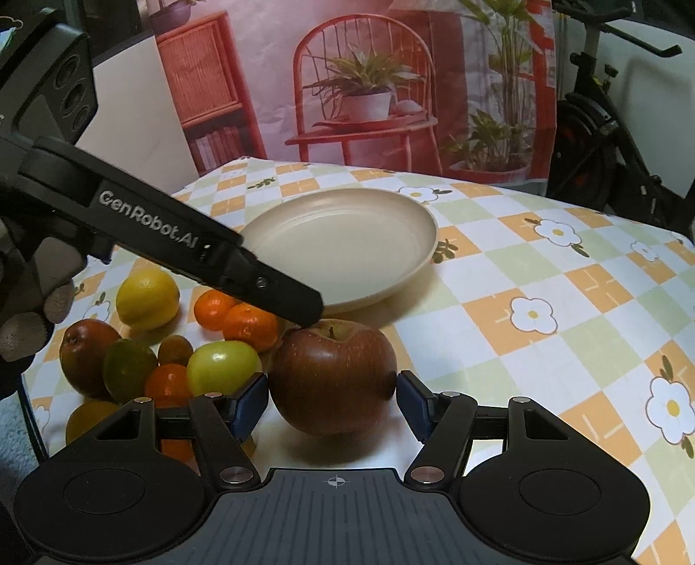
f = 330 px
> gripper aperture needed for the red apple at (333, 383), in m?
Just about 0.056 m.
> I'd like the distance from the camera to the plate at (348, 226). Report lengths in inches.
It's 12.9 in away.
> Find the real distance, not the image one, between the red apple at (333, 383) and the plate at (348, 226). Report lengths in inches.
The distance is about 9.2 in.
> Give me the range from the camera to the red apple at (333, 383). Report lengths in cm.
The red apple at (333, 383) sits about 12.4 cm away.
